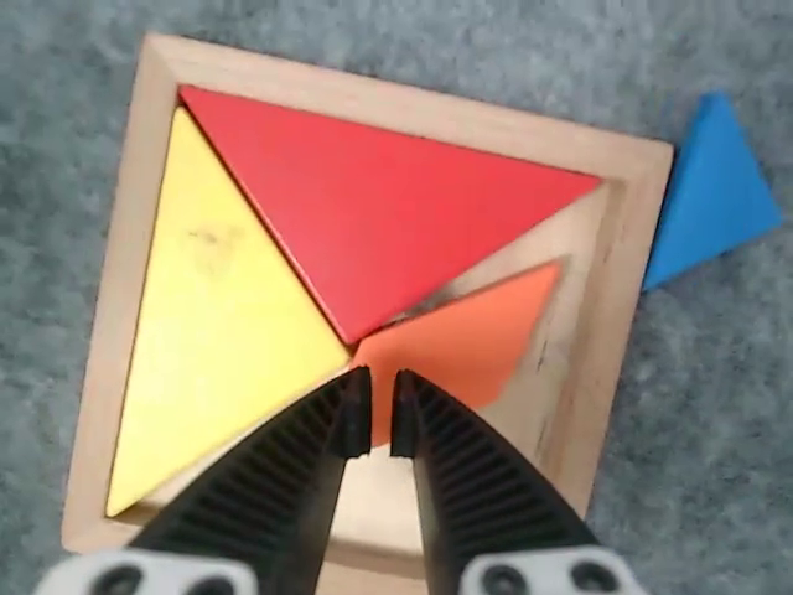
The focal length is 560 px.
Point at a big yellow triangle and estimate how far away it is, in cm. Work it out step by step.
Pixel: (212, 322)
Endpoints: (140, 311), (342, 345)
Apparent size = √((342 - 140)² + (345 - 311)²) = 205 px
Physical size ≈ 4.8 cm
Distance = focal length · physical size / apparent size = 560 · 4.8 / 205 = 13.1 cm
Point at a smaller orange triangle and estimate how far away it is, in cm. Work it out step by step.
Pixel: (465, 341)
Endpoints: (446, 305), (487, 404)
Apparent size = √((487 - 446)² + (404 - 305)²) = 107 px
Physical size ≈ 2.6 cm
Distance = focal length · physical size / apparent size = 560 · 2.6 / 107 = 13.6 cm
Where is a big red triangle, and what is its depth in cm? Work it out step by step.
Pixel: (373, 200)
Endpoints: (343, 342), (390, 131)
Apparent size = √((390 - 343)² + (342 - 131)²) = 216 px
Physical size ≈ 4.9 cm
Distance = focal length · physical size / apparent size = 560 · 4.9 / 216 = 12.7 cm
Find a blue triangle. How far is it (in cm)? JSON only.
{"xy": [713, 186], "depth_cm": 12.7}
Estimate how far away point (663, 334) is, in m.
0.138
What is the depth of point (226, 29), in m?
0.135
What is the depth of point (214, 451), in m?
0.136
